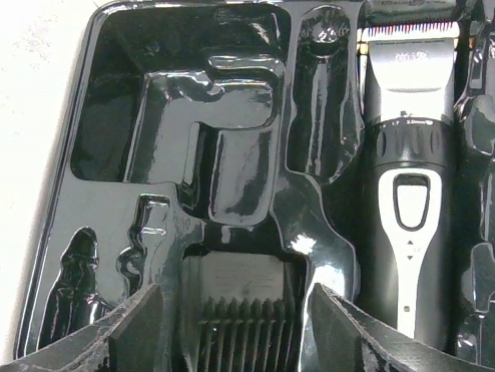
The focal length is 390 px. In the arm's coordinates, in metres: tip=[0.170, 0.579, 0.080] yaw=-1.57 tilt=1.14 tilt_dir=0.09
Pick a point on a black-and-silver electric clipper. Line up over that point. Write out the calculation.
Black-and-silver electric clipper: at (406, 61)
Going straight down, the gripper lands at: (245, 300)
Gap right in the picture ≈ 0.075 m
Gap up in the picture ≈ 0.104 m
Picture right, in the arm's axes = (cos(yaw), sin(yaw)) = (cos(-1.57), sin(-1.57)) = (0.001, -1.000)
Picture up, in the arm's axes = (-sin(yaw), cos(yaw)) = (1.000, 0.001)
Move = gap right * picture right + gap up * picture up = 0.075 * (0.001, -1.000) + 0.104 * (1.000, 0.001) = (0.104, -0.075) m
Goal = tip + move = (0.170, 0.579) + (0.104, -0.075) = (0.274, 0.504) m
Distance to move = sqrt(0.104^2 + (-0.075)^2) = 0.128 m
Already lined up (within 0.02 m)? 0.128 >= 0.02, so no
